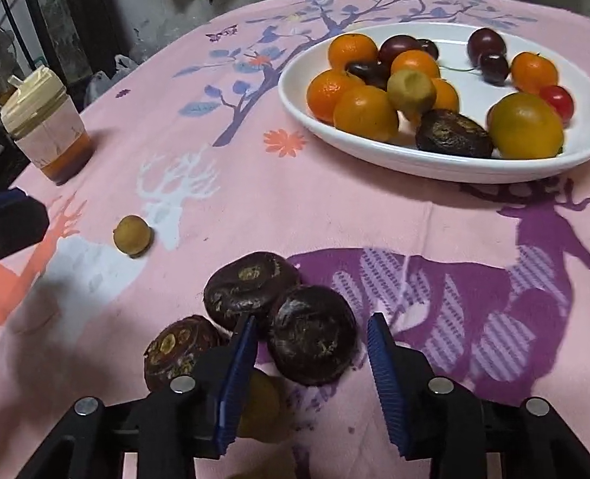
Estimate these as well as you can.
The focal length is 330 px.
Looking at this photo, would you say point (x=50, y=277) is nearer to the camera than point (x=293, y=383)? no
Given point (x=244, y=251) and point (x=185, y=339), return the one farther from the camera. point (x=244, y=251)
What's the straight distance from point (x=418, y=345) over to point (x=574, y=299) in centimetres? 7.8
Camera-to-point (x=81, y=396) range in centimetres? 14.0
How far is point (x=244, y=251) to point (x=81, y=396) in centimetres? 12.5
